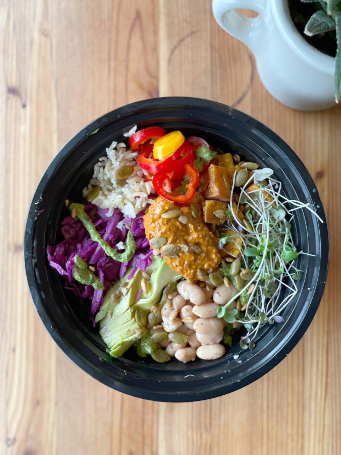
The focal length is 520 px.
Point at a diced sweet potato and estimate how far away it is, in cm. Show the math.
Location: (217, 184)
Endpoints: (216, 165), (219, 200)
Apparent size = sqrt((219 - 216)^2 + (200 - 165)^2) = 35 px
True size: about 2.2 cm
Distance = focal length * true size / apparent size = 520 * 2.2 / 35 = 32.7 cm
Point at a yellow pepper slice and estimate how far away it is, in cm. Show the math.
Location: (168, 144)
Endpoints: (153, 156), (182, 133)
Apparent size = sqrt((182 - 153)^2 + (156 - 133)^2) = 37 px
True size: about 2.2 cm
Distance = focal length * true size / apparent size = 520 * 2.2 / 37 = 30.9 cm
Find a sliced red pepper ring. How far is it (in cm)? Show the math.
Location: (168, 183)
Endpoints: (154, 187), (198, 180)
Apparent size = sqrt((198 - 154)^2 + (187 - 180)^2) = 45 px
True size: about 2.8 cm
Distance = focal length * true size / apparent size = 520 * 2.8 / 45 = 32.4 cm
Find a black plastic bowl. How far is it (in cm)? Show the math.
Location: (77, 318)
Endpoints: (152, 397), (192, 99)
Apparent size = sqrt((192 - 152)^2 + (397 - 99)^2) = 301 px
True size: about 18.5 cm
Distance = focal length * true size / apparent size = 520 * 18.5 / 301 = 32.0 cm
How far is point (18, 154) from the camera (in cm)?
38.3
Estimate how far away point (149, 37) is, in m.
0.373
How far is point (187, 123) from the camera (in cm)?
32.7
